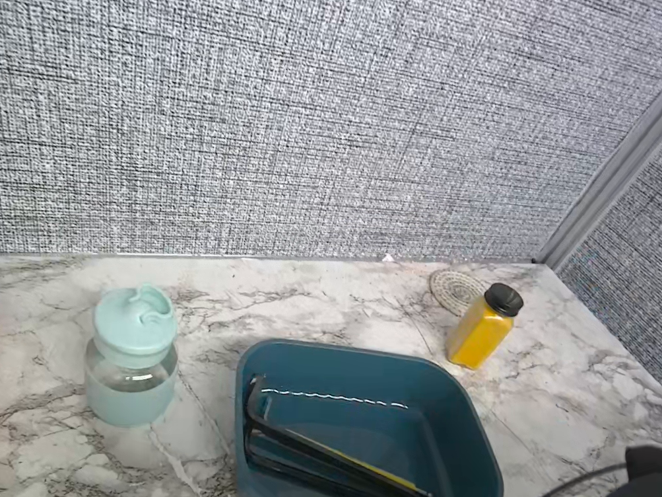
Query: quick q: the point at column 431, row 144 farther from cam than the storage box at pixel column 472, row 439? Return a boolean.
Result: True
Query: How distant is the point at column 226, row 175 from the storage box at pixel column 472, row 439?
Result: They're about 39.6 centimeters apart.
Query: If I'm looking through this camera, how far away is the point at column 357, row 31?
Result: I'd estimate 53.9 centimeters.
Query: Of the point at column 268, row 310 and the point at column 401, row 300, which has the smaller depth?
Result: The point at column 268, row 310, I think.
